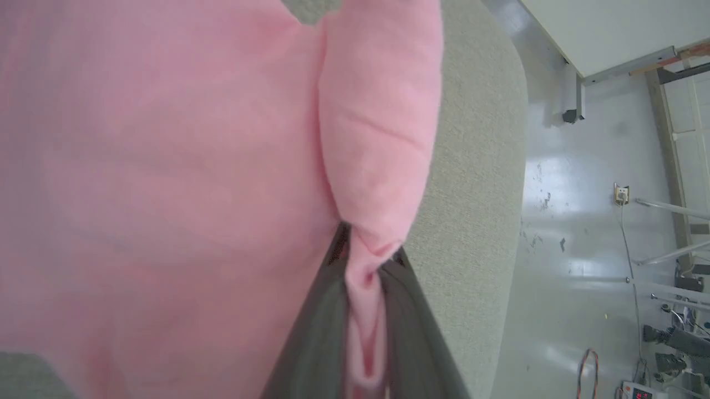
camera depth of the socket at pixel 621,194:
1472 millimeters
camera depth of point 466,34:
245 millimeters
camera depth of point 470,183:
234 millimeters
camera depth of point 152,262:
99 millimeters
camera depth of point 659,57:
898 millimeters
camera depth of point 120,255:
96 millimeters
